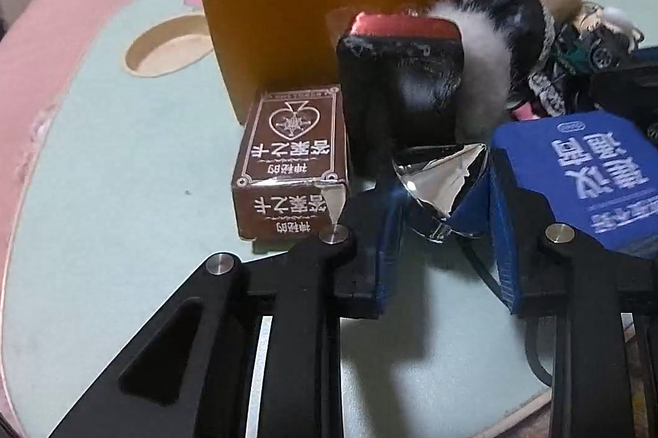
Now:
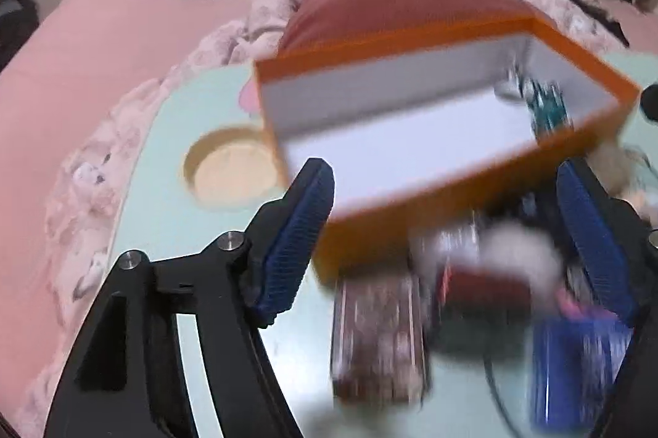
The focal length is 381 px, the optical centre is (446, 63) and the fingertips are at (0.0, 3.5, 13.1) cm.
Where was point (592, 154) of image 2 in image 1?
out of view
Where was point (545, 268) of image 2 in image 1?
[484, 40]
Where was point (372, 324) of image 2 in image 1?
[286, 130]
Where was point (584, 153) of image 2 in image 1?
out of view
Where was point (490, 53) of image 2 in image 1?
out of view
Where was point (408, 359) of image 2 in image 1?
[326, 156]
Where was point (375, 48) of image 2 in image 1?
out of view
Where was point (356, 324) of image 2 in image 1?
[268, 133]
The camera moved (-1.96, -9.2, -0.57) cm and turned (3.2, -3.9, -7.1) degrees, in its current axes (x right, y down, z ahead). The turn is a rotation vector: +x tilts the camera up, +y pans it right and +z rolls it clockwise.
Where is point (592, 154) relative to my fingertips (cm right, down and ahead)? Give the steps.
Same point in image 1: out of view, so can't triangulate
Depth by eye ~ 23.0 cm
Right of the camera ~ 9.5 cm
Down from the camera ~ 5.9 cm
Offset = (right, down, depth) - fingertips = (9.5, 5.9, 23.0) - (0.0, 3.5, 13.1) = (9.5, 2.4, 9.9) cm
Between the fingers? no
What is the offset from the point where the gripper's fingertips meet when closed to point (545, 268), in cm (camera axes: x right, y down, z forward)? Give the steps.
Same point in image 1: (484, 40)
Lens distortion: too large to triangulate
Depth by eye ~ 15.3 cm
Right of the camera ~ 4.6 cm
Down from the camera ~ 9.5 cm
Offset = (right, down, depth) - fingertips = (4.6, 9.5, 15.3) - (0.0, 3.5, 13.1) = (4.6, 6.0, 2.2) cm
Between the fingers? no
